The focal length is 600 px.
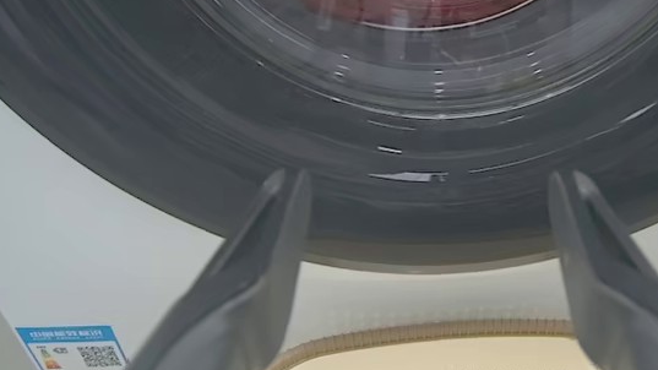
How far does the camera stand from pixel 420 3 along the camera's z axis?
13.10 inches

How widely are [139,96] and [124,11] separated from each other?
0.123 ft

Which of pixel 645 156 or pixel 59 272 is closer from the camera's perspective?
pixel 645 156

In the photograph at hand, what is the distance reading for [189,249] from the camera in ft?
1.263

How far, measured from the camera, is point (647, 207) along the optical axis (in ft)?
0.966

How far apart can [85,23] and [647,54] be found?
257 mm

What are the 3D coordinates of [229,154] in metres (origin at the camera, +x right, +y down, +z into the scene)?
(-0.046, -0.015, 0.301)

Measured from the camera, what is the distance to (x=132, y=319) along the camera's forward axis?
1.415 ft

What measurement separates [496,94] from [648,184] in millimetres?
90

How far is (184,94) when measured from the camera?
0.949ft

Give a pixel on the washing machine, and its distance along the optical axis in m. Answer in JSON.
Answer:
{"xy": [61, 248], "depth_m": 0.389}

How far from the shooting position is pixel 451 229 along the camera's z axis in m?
0.319

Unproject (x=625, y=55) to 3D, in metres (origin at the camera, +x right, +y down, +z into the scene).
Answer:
(0.150, -0.063, 0.279)

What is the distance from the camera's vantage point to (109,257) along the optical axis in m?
0.393

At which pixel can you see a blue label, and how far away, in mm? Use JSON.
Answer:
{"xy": [72, 364], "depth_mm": 468}

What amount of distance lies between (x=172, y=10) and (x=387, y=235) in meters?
0.154

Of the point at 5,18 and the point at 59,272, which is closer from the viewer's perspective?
the point at 5,18

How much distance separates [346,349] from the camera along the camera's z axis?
1.339ft
